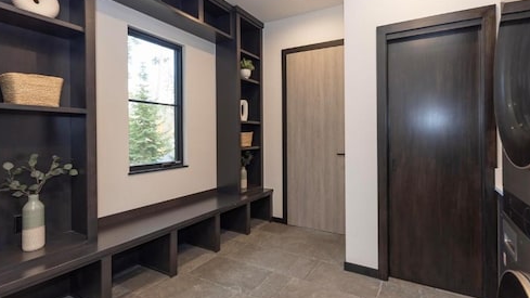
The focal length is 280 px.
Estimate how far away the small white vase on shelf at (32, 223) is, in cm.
164.0
